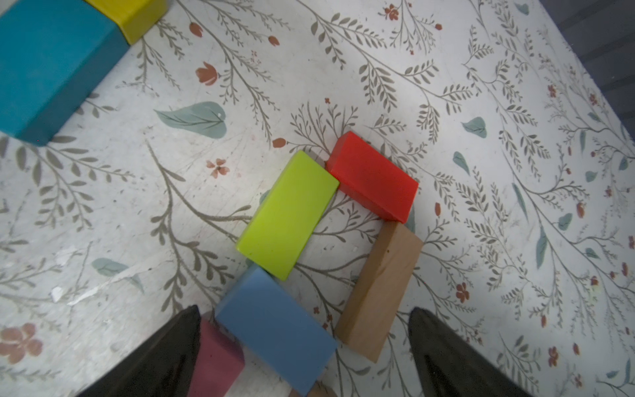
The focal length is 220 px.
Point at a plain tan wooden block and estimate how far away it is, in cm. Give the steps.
Location: (367, 319)
Opposite edges: (358, 280), (401, 298)
Size in the image = √((401 - 358)² + (298 - 280)²) = 47 px
Actual size ≈ 2.8 cm
Depth = focal length × actual size / size in the image = 220 × 2.8 / 47 = 13.1 cm
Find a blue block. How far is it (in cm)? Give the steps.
Location: (261, 315)
Opposite edges: (232, 288), (323, 369)
Size in the image = √((323 - 232)² + (369 - 288)²) = 122 px
Actual size ≈ 6.2 cm
Depth = focal length × actual size / size in the image = 220 × 6.2 / 122 = 11.2 cm
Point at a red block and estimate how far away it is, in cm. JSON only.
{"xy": [373, 181], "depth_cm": 13.8}
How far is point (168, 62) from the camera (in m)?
0.12
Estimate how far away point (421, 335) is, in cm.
8.8
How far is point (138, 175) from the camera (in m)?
0.11
